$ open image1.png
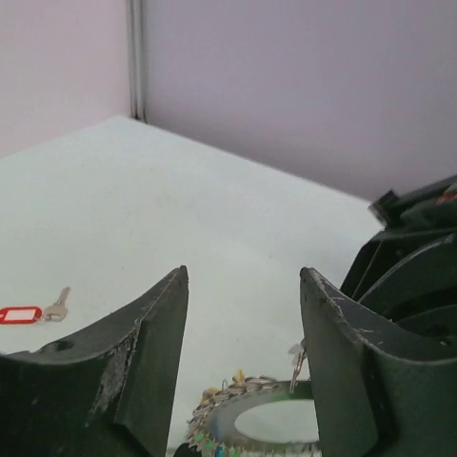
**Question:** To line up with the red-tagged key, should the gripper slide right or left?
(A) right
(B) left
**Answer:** B

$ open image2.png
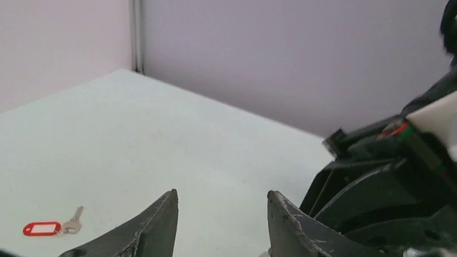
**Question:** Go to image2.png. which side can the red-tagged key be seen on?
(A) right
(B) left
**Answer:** B

